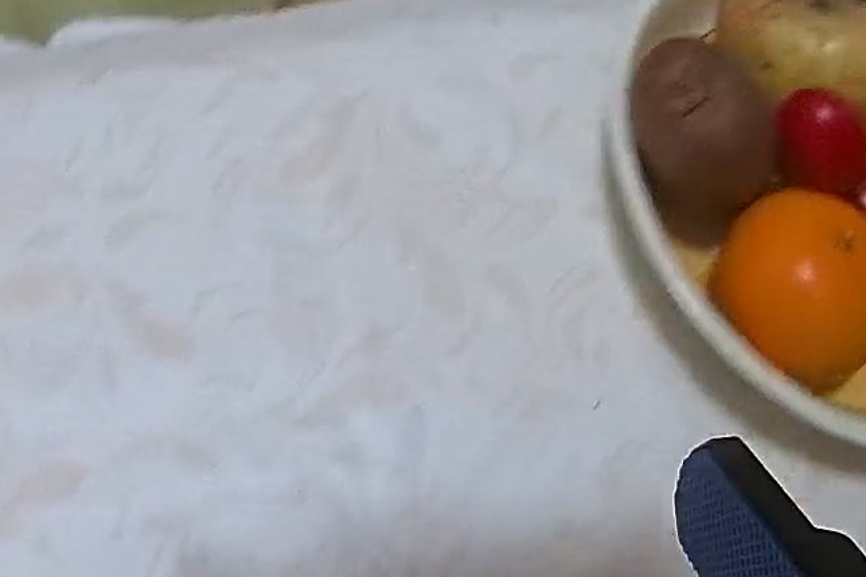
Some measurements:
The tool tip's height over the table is ten centimetres.
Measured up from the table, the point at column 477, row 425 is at zero centimetres.
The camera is twenty-three centimetres above the table.
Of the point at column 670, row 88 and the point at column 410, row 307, the point at column 670, row 88 is higher.
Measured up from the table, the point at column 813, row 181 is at five centimetres.
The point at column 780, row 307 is four centimetres above the table.
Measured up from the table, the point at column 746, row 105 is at six centimetres.
